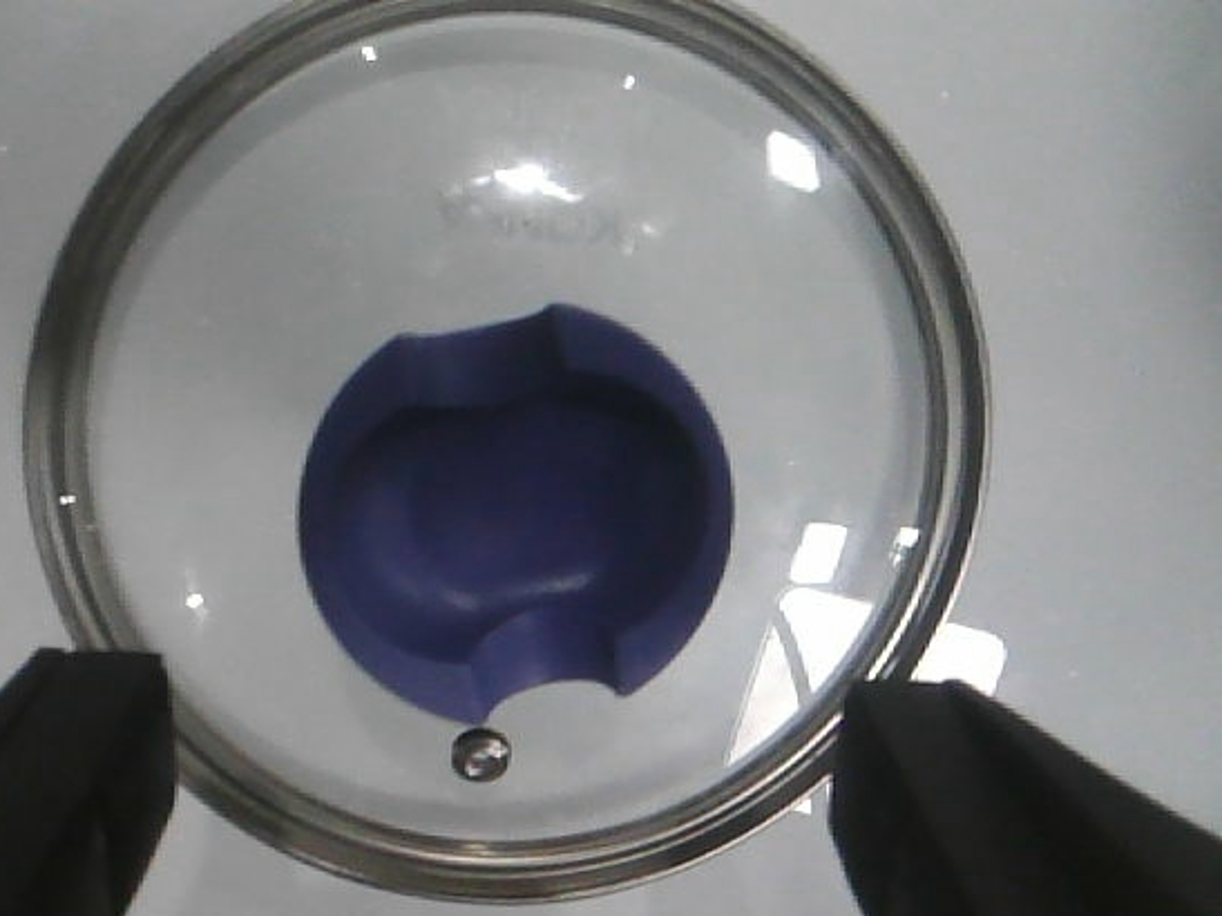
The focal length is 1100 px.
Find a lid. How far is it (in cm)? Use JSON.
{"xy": [494, 356], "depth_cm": 14.7}
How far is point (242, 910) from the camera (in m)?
0.216
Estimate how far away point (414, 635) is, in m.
0.152
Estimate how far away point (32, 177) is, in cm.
19.2
